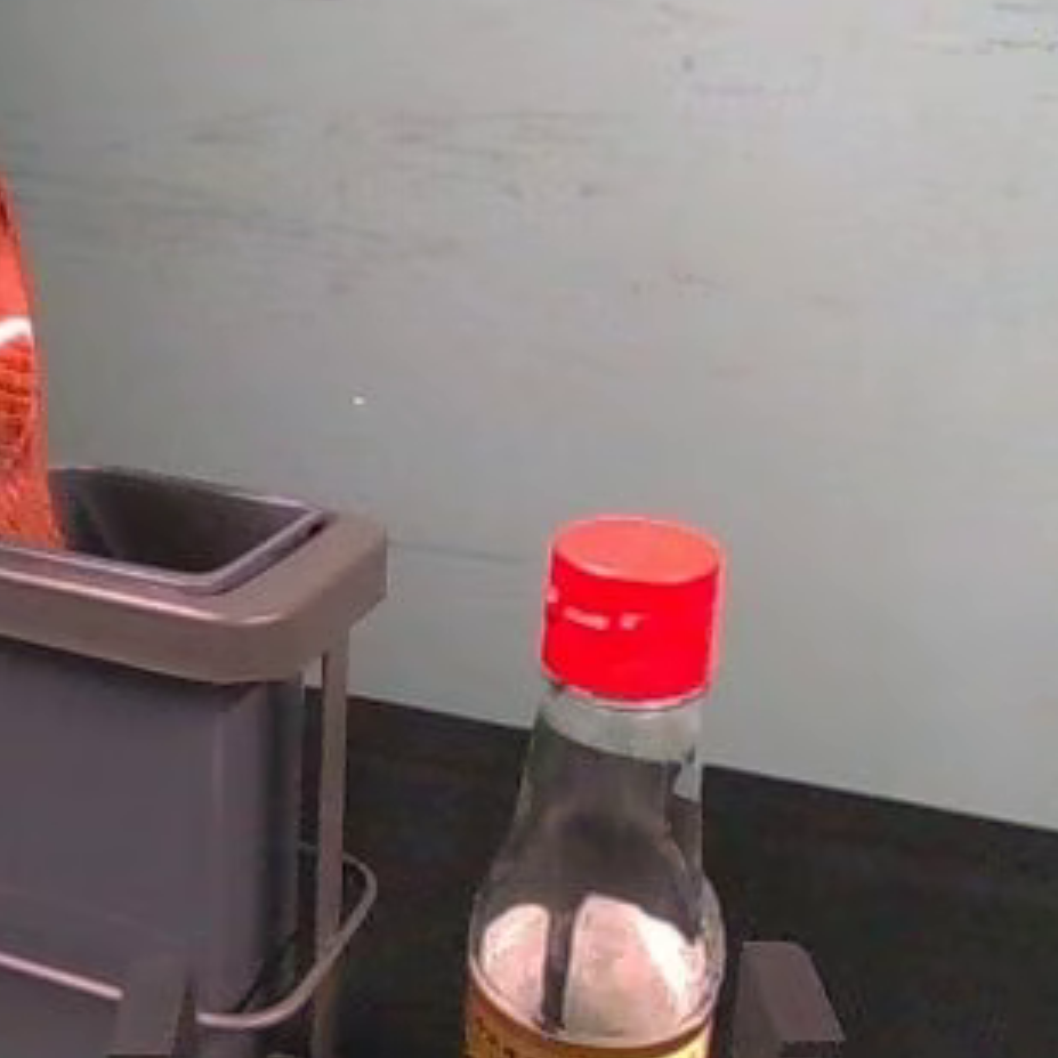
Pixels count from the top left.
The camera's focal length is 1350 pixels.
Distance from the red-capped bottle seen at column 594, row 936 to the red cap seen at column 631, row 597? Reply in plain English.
5.8 cm or so.
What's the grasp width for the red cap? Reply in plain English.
Around 2.7 cm across.
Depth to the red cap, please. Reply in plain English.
It's about 20.8 cm away.
